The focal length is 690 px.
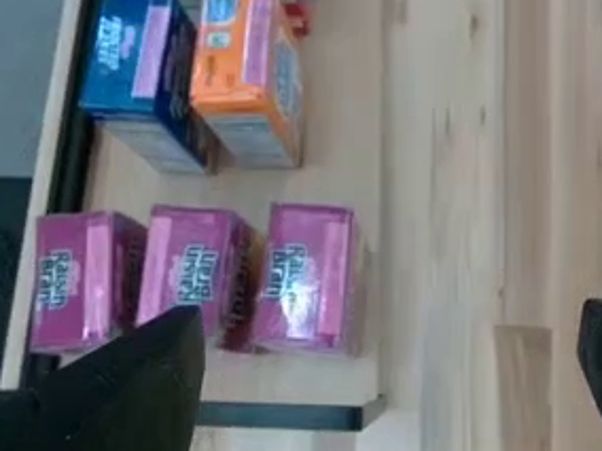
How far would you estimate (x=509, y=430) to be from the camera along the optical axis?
0.463 meters

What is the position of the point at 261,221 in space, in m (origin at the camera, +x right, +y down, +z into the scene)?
(-0.028, -0.003, 0.504)

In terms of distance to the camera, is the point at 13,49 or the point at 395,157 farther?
the point at 13,49

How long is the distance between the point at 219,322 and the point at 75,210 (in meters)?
0.242

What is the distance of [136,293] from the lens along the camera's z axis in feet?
1.269

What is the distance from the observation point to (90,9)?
58.8 cm

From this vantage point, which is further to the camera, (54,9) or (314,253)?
(54,9)

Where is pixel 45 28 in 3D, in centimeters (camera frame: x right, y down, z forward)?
(-57.8, -44.8, 156.9)

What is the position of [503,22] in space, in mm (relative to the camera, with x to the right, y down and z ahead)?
(159, -160, 529)

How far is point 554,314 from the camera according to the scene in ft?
1.561

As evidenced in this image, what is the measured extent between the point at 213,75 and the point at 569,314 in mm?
293

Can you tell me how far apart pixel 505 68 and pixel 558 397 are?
0.246m

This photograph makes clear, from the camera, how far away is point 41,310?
365 millimetres

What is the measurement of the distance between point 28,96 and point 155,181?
3.764 feet

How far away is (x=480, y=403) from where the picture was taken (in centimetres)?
47.0

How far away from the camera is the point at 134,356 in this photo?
86 mm

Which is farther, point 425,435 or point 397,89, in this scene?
point 397,89

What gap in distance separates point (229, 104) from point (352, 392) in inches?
8.00

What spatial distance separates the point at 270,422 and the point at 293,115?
0.700 feet

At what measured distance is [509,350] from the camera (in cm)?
47.5

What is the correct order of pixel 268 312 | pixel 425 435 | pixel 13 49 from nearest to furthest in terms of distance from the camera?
pixel 268 312
pixel 425 435
pixel 13 49

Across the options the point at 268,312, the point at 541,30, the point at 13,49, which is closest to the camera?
the point at 268,312

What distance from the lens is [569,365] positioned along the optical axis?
467 mm
